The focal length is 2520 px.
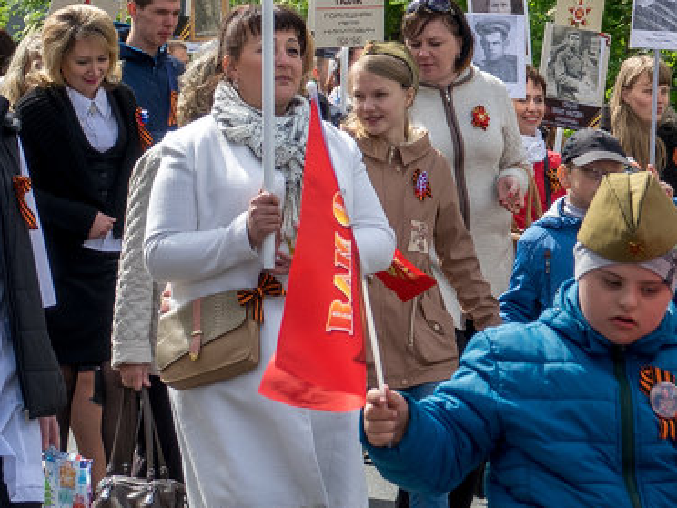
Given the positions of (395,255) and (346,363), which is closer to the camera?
(346,363)

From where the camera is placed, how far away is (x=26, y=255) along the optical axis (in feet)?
21.2

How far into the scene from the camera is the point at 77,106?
961cm

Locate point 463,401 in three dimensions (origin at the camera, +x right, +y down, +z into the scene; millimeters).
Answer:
(237, 280, 4808)

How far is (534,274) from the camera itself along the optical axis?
888 centimetres

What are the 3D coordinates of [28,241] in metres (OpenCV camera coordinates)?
(-0.80, -0.03, 6.49)

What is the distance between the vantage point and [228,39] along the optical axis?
24.6 feet

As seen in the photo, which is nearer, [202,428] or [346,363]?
[346,363]

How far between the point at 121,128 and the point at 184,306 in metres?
2.74

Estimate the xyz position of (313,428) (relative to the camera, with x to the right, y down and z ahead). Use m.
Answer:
(-0.07, 0.48, 6.95)

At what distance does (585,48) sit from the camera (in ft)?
55.0

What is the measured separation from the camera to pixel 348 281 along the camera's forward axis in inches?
211

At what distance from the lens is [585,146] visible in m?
8.64

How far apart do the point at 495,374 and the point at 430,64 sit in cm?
539

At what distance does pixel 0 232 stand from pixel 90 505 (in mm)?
1175

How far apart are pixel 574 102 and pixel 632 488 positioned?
11831 mm

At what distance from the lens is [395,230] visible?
29.2ft

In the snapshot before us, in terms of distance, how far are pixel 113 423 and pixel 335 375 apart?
17.9ft

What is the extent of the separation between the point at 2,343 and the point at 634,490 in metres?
2.24

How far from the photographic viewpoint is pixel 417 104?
10.1 m
